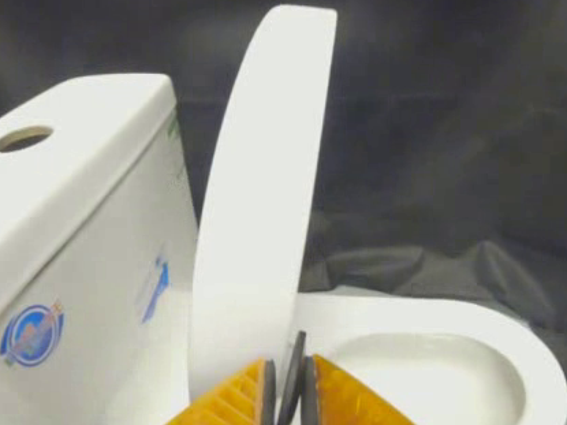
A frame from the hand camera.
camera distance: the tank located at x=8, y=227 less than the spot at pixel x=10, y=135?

Yes.

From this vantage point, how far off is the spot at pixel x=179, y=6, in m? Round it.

0.76 m.

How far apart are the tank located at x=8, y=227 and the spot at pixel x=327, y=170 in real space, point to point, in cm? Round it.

90 cm.

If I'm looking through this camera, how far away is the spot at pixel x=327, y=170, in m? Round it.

1.05 m.

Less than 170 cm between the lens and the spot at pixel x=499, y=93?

Yes.

